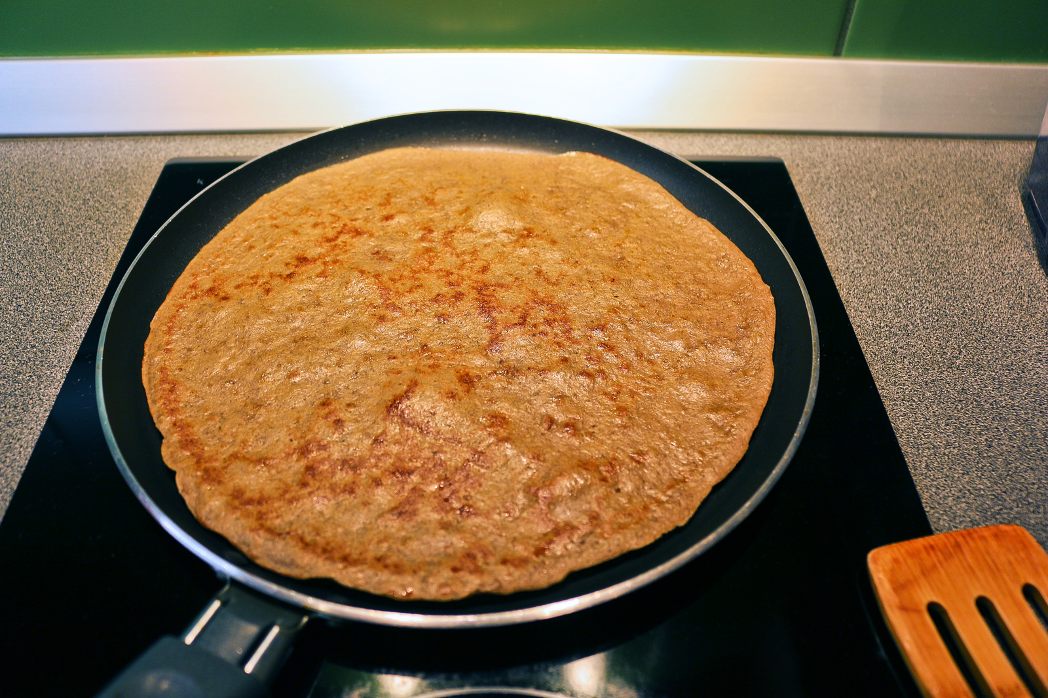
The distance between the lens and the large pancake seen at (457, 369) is 26.5 cm.
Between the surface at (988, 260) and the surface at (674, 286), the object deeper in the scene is the surface at (988, 260).
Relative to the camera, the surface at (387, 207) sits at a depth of 32.9 cm.
